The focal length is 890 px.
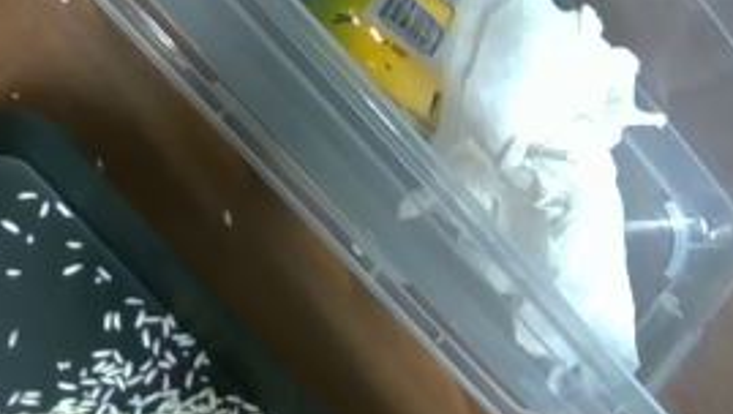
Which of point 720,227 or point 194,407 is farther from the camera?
point 720,227

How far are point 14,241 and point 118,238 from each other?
3.6 centimetres

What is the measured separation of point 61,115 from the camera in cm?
30.0

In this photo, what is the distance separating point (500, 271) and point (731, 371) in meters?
0.133

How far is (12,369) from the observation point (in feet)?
0.932

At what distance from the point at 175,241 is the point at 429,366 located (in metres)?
0.113

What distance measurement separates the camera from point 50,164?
0.293 metres

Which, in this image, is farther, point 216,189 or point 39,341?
point 216,189

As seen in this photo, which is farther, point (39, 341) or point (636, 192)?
point (636, 192)

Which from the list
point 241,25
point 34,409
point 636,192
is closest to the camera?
point 241,25

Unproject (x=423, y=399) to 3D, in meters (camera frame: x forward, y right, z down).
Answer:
(0.355, 0.021, 0.076)

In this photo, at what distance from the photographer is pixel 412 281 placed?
344 millimetres

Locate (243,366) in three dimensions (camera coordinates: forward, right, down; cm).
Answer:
(32.0, -4.5, 5.8)

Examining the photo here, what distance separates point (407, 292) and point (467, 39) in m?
0.096

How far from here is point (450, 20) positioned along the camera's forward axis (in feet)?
1.092

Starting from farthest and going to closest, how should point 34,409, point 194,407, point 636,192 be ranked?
1. point 636,192
2. point 194,407
3. point 34,409

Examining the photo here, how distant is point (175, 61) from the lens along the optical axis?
12.45 inches

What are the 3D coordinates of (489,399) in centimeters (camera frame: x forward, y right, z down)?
(36.6, 4.7, 7.7)

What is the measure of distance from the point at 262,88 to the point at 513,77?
0.088 meters

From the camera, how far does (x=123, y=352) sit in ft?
0.991

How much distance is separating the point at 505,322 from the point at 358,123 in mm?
98

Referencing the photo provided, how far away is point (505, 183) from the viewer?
0.319 meters

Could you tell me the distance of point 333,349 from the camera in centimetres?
33.9
